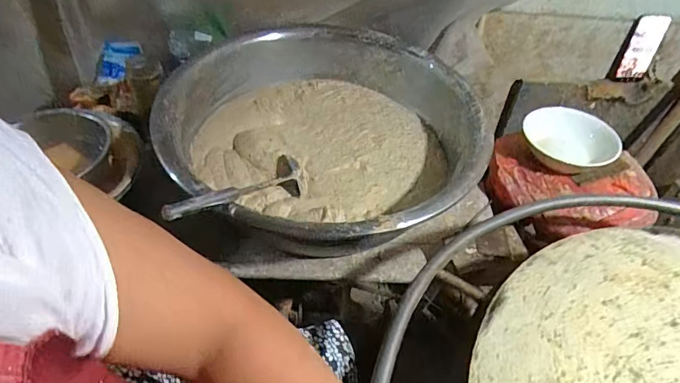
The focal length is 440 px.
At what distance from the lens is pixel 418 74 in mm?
1008

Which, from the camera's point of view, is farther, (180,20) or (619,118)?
(619,118)

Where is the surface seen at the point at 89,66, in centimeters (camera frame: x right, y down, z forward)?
(-60.2, -30.1, 107.1)

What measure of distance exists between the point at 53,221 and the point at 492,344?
44.0cm

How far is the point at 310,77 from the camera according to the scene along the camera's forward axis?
111.3 cm

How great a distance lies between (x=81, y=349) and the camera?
231mm

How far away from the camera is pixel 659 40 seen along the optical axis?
105.6 centimetres

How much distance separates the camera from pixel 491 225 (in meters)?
0.655

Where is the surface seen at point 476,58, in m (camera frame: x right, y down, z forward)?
(0.309, -0.302, 1.007)

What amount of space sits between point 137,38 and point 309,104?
1.608 ft

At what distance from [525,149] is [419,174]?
0.289 meters

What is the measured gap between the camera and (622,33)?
1049mm

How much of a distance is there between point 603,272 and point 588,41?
73.1 centimetres

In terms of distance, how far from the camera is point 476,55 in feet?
3.288

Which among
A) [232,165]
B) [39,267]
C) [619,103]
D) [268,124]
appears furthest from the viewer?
[619,103]

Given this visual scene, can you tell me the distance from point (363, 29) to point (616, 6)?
0.571 metres

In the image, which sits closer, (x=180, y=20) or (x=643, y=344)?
(x=643, y=344)

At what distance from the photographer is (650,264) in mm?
584

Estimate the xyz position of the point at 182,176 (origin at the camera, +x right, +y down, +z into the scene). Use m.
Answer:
(-0.245, -0.023, 0.691)

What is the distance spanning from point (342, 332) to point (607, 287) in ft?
1.185

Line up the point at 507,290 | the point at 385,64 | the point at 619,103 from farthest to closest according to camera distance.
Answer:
the point at 619,103 → the point at 385,64 → the point at 507,290

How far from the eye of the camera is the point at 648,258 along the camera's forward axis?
0.592m

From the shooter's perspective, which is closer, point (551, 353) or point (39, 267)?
point (39, 267)
